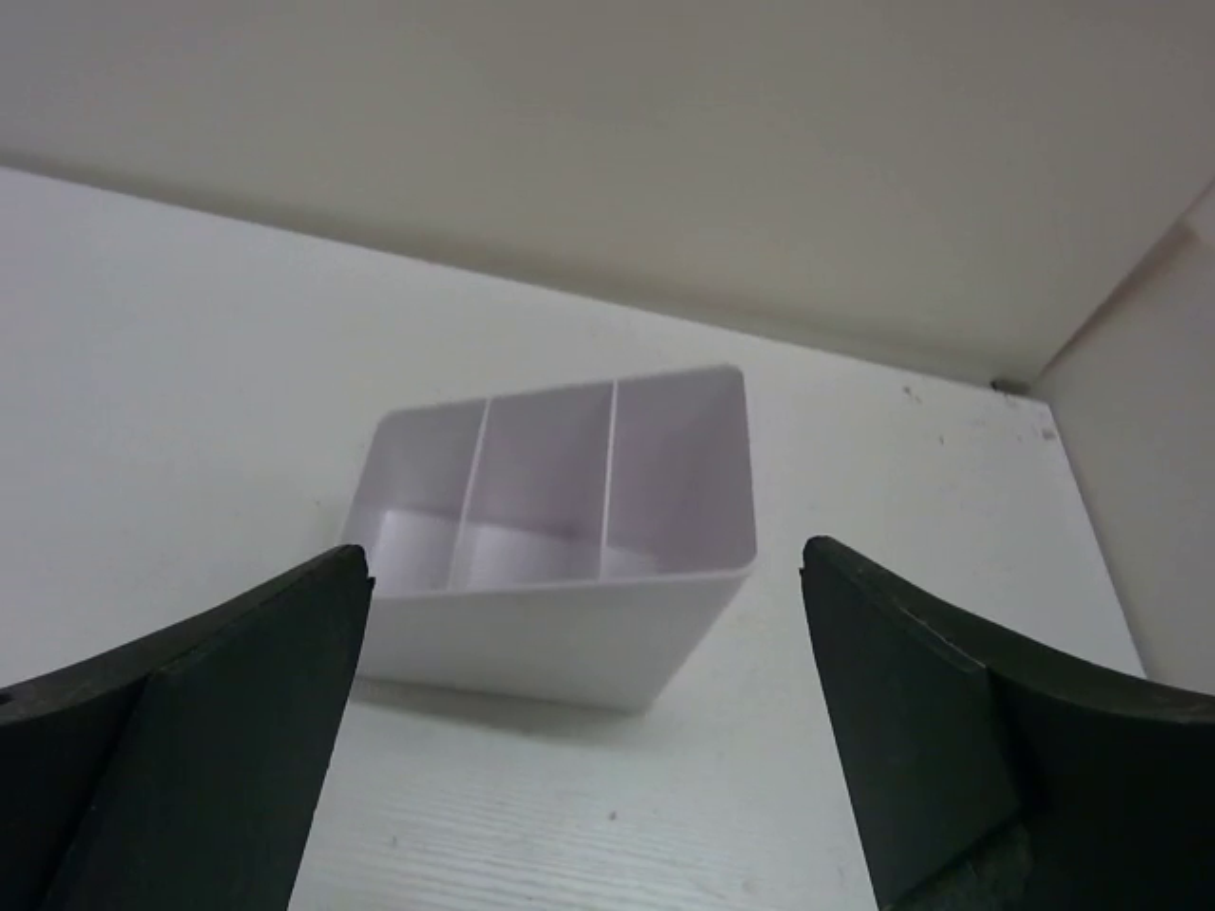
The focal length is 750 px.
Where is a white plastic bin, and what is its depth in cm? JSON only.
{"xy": [559, 536], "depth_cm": 37.9}
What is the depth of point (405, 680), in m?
0.32
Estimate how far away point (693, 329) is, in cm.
50.9
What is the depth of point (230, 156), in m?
0.47
